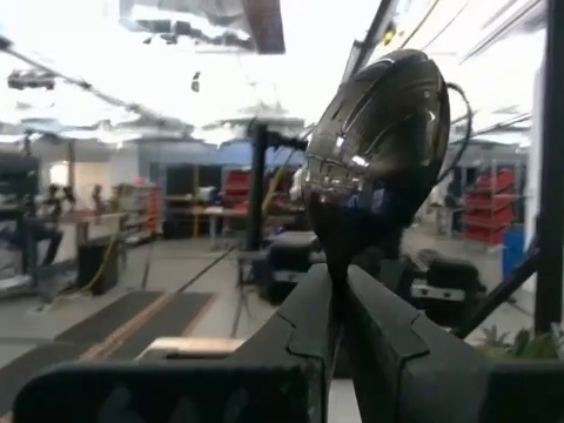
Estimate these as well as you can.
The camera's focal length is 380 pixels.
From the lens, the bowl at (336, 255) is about 9.7cm away.
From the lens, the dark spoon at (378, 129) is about 9.1cm away.
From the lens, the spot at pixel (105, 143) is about 524.4cm away.
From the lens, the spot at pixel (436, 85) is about 9.1cm away.
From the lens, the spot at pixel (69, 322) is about 324.7cm away.
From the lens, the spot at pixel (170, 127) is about 543.5cm away.
